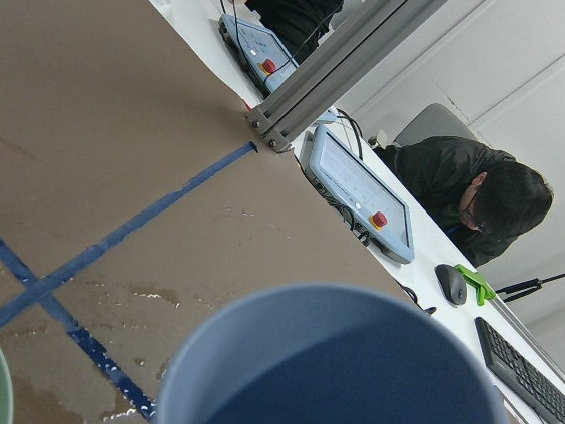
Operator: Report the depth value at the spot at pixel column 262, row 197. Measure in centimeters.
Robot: 52
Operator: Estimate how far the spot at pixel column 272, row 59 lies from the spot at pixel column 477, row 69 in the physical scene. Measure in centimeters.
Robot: 156
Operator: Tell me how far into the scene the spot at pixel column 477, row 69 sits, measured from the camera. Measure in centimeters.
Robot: 223
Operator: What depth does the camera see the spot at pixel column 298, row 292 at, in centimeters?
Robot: 15
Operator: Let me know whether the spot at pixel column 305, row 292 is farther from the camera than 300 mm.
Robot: no
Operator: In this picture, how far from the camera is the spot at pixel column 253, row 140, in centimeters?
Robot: 58
